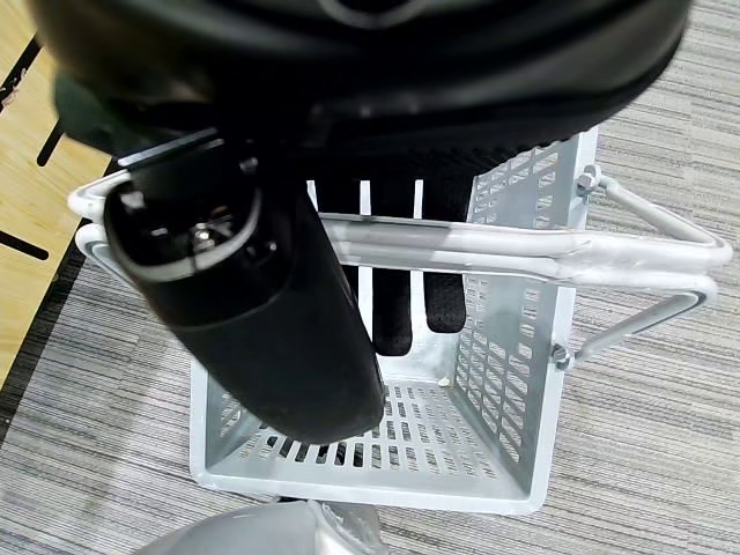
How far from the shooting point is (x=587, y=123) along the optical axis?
0.062 metres

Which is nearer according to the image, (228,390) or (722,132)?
(228,390)

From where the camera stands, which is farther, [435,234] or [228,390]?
[435,234]

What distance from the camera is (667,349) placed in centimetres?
61.7

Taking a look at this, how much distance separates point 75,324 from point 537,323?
817mm

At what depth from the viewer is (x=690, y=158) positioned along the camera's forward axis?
72.8 centimetres

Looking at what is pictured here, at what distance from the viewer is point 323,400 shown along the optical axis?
0.258 feet

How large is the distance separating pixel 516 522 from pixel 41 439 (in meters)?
0.833

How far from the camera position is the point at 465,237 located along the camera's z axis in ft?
0.314

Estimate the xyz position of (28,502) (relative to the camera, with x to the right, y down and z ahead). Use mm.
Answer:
(-591, 371, 594)

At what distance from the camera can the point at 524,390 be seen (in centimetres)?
30.3

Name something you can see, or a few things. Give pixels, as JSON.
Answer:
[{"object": "basket", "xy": [508, 382]}]

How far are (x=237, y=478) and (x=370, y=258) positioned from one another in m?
0.240

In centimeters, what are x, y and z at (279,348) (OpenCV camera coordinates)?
(-1.7, 1.1, 6.6)

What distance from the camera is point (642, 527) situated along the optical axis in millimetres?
541

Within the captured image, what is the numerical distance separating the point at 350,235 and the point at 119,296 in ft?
2.557

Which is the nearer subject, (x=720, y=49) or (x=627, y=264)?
(x=627, y=264)

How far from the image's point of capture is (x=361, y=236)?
9.4cm
